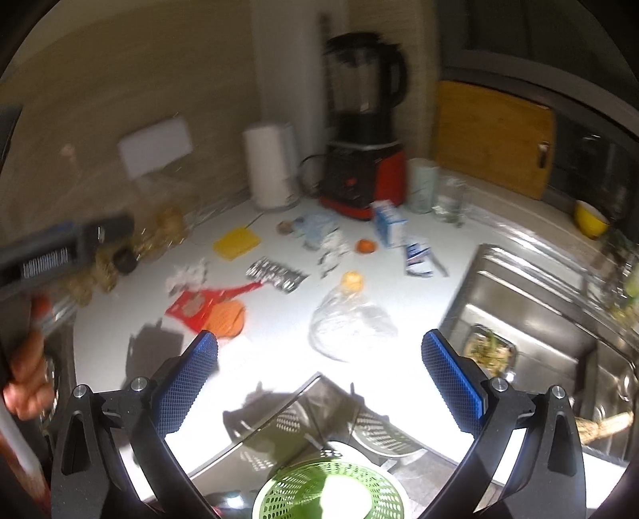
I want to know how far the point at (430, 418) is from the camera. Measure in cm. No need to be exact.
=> Around 25 centimeters
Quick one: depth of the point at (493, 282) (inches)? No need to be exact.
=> Around 21 inches
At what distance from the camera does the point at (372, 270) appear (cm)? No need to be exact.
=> Around 48 centimeters
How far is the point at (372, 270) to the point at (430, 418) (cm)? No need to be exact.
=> Around 30 centimeters
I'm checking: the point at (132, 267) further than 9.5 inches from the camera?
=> Yes
